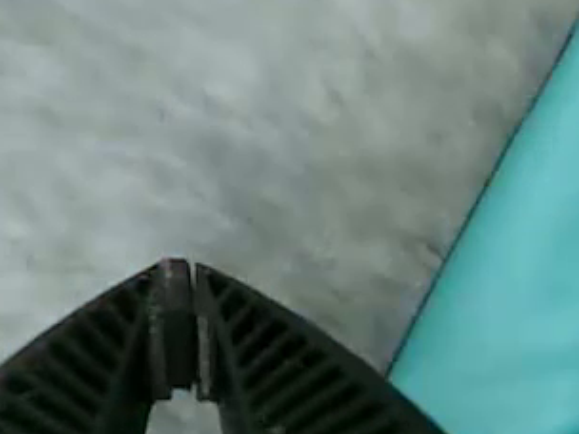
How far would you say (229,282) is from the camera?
0.119 meters

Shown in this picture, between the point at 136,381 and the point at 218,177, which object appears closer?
the point at 136,381

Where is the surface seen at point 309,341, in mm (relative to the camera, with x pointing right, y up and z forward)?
(2, -15, 109)

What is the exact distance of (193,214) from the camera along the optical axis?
13.6 centimetres

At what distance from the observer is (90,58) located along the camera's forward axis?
0.126m

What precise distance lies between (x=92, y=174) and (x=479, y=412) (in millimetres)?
71

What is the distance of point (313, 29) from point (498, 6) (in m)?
0.030

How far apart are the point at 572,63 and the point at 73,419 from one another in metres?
0.094

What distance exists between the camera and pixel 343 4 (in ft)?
0.436

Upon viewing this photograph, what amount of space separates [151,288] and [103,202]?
0.063ft

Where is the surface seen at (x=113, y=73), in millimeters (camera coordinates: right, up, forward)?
(-26, 22, 127)

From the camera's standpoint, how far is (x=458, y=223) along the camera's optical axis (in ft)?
0.483

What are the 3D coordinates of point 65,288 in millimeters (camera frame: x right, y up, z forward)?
(-35, -11, 134)

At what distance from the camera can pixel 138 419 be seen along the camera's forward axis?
0.114 m

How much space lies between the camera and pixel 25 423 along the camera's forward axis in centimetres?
9.5

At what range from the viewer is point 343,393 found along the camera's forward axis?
0.101 metres

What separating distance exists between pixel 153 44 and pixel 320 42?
2.6cm

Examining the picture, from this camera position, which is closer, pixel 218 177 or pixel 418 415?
pixel 418 415

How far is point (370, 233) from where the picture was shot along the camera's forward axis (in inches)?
5.68

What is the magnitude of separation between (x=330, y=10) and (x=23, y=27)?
4.6cm

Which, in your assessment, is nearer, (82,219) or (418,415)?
(418,415)
